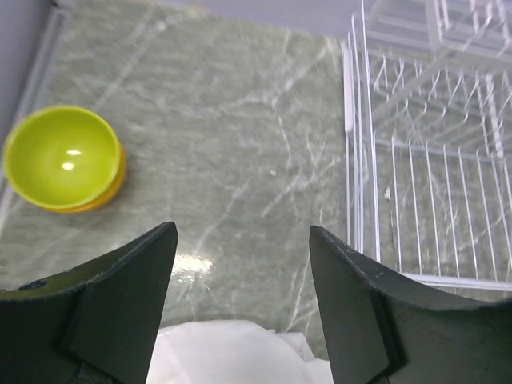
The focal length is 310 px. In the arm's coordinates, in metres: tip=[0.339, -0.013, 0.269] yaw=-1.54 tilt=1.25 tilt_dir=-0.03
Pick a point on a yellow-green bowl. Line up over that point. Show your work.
Yellow-green bowl: pixel (62, 152)
Where the gripper would land: (212, 280)
Error right in the image: about -0.186 m
Error up in the image: about 0.134 m
Image right, in the arm's axes = (cos(yaw), sin(yaw)) = (cos(-1.54), sin(-1.54)) = (0.031, -1.000)
Image up, in the arm's axes = (-sin(yaw), cos(yaw)) = (1.000, 0.031)
Move = error right * image right + error up * image up = -0.186 * (0.031, -1.000) + 0.134 * (1.000, 0.031) = (0.128, 0.190) m
New position = tip + move = (0.339, -0.013) + (0.128, 0.190) = (0.467, 0.177) m
Distance to move = sqrt(0.128^2 + 0.190^2) = 0.229 m
Lined up before the move (within 0.02 m)? 0.229 >= 0.02, so no
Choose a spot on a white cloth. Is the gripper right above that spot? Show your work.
White cloth: pixel (230, 351)
Where the gripper would land: (212, 280)
Error right in the image: about 0.021 m
Error up in the image: about -0.076 m
Image right, in the arm's axes = (cos(yaw), sin(yaw)) = (cos(-1.54), sin(-1.54)) = (0.031, -1.000)
Image up, in the arm's axes = (-sin(yaw), cos(yaw)) = (1.000, 0.031)
Move = error right * image right + error up * image up = 0.021 * (0.031, -1.000) + (-0.076) * (1.000, 0.031) = (-0.075, -0.023) m
New position = tip + move = (0.339, -0.013) + (-0.075, -0.023) = (0.264, -0.036) m
Distance to move = sqrt((-0.075)^2 + (-0.023)^2) = 0.078 m
Lined up (within 0.02 m)? 0.078 >= 0.02, so no
